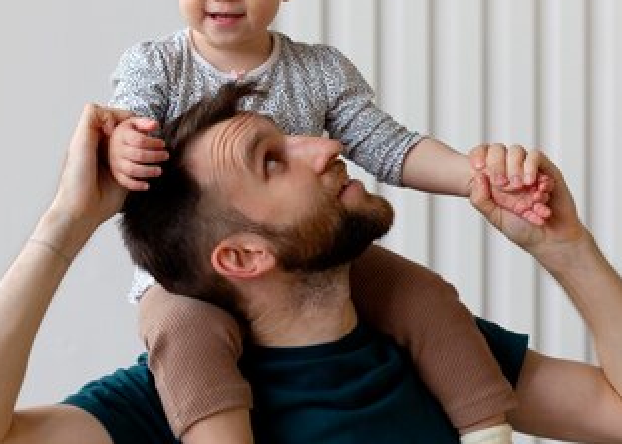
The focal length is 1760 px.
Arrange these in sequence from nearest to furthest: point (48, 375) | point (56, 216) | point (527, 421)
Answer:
point (56, 216) → point (527, 421) → point (48, 375)

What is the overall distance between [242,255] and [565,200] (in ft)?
1.27

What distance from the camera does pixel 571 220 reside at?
1942 millimetres

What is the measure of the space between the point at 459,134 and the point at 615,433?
1.29 meters

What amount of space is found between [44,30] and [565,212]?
140 centimetres

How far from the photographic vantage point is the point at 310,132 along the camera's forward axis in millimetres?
2016

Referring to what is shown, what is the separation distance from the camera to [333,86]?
2.04m

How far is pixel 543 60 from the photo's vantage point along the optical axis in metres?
3.34

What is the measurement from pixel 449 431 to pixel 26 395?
1379 millimetres

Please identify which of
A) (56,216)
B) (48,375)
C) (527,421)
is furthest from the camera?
(48,375)

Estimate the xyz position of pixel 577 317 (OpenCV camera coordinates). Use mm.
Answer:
(501, 180, 3325)

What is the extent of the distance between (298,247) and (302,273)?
0.04 m

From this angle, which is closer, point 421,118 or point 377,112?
point 377,112

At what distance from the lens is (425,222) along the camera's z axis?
3227mm

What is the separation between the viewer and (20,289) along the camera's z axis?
1683 millimetres

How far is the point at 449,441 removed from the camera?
6.09 feet

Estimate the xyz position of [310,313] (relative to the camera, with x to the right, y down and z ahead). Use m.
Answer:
(0.00, 0.10, 1.83)

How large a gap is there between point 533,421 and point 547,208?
10.3 inches

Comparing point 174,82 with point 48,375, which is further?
point 48,375

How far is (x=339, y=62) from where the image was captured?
2.06 metres

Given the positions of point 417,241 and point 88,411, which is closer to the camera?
point 88,411

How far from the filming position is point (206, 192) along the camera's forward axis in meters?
1.80

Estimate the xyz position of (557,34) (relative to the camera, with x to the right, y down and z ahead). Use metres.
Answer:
(0.47, -0.35, 3.34)
